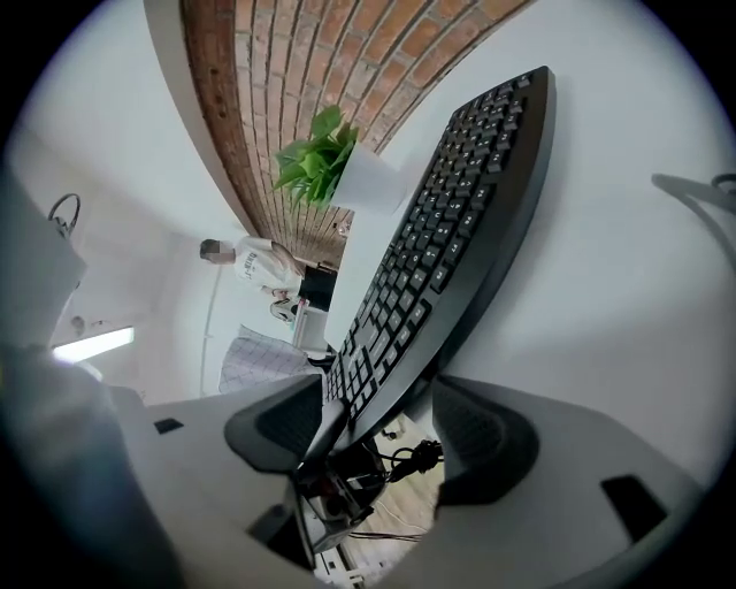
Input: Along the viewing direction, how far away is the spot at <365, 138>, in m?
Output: 0.475 m
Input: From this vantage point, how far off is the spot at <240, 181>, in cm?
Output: 81.2 cm
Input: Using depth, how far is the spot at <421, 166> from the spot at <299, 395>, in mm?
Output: 323 mm
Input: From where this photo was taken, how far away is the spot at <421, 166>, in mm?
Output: 237 mm
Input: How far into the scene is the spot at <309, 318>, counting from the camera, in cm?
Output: 287.9 cm
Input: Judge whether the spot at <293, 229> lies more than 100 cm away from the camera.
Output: Yes
